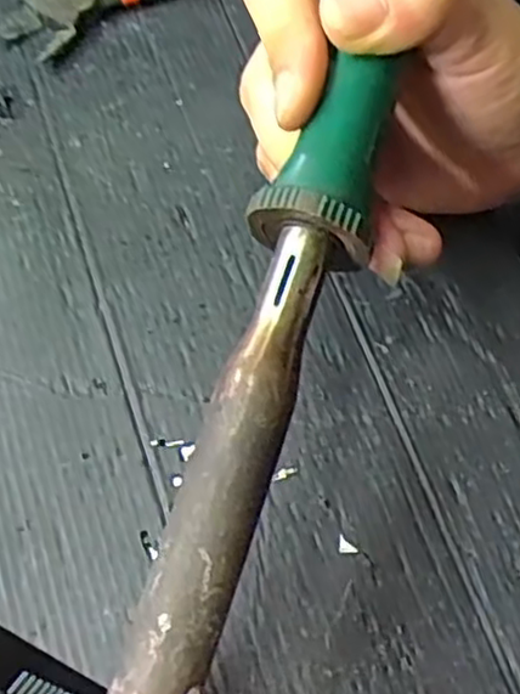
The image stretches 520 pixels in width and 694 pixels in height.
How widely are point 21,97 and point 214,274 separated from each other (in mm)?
112

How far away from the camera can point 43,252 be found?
301 mm

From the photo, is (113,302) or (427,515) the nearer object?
(427,515)

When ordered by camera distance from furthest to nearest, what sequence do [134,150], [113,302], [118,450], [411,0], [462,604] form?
1. [134,150]
2. [113,302]
3. [118,450]
4. [462,604]
5. [411,0]

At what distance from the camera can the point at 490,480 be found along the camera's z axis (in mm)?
251

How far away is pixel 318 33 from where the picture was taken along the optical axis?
21.3cm

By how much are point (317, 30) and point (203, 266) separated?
0.10 metres

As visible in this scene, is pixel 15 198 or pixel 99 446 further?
pixel 15 198

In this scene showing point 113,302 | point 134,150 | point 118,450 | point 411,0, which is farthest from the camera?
point 134,150

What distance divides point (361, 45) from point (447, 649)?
0.17 meters

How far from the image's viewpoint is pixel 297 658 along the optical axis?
0.23 meters

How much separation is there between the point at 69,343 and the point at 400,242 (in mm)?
118

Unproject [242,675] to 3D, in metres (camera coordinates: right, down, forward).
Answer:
(-0.005, 0.095, 0.230)

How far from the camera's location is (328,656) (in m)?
0.23

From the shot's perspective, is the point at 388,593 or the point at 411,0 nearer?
the point at 411,0

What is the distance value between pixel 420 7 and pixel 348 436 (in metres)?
0.13

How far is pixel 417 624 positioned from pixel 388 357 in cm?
8.9

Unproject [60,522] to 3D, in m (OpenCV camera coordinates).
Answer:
(-0.061, 0.054, 0.254)

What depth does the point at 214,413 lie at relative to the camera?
19.2cm

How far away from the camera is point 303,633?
0.766ft

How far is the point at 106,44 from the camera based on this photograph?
0.35 metres

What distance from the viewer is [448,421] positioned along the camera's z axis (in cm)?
26.1

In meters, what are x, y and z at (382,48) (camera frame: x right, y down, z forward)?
(0.032, -0.076, 0.210)
